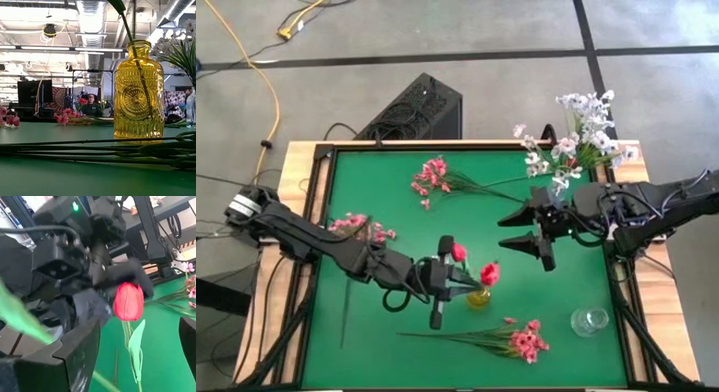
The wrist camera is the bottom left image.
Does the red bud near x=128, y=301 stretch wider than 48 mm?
No.
